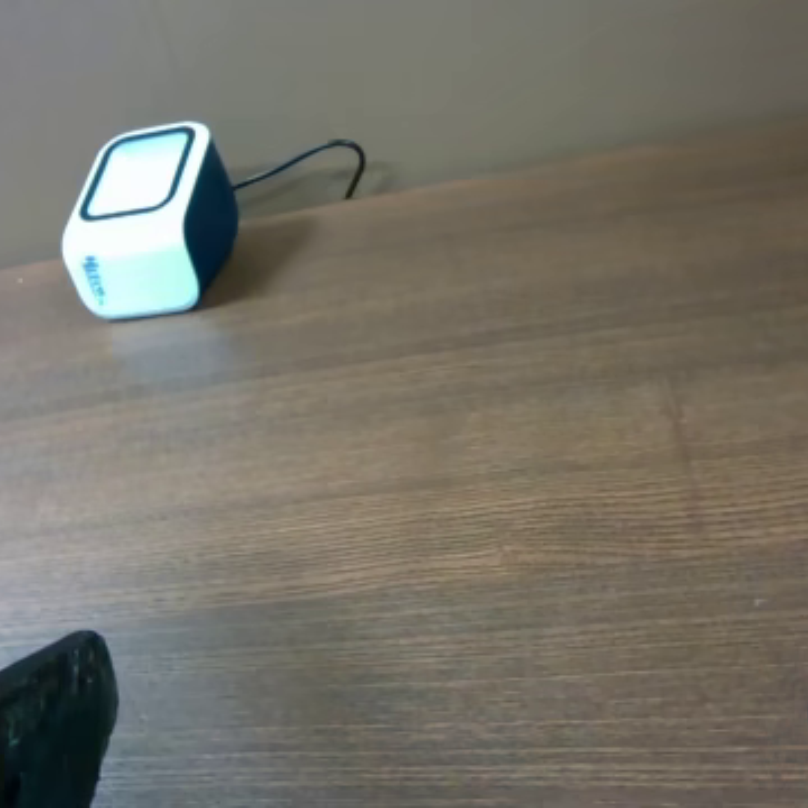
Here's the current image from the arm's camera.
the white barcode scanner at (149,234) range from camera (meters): 0.455
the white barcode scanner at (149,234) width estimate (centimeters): 11.4
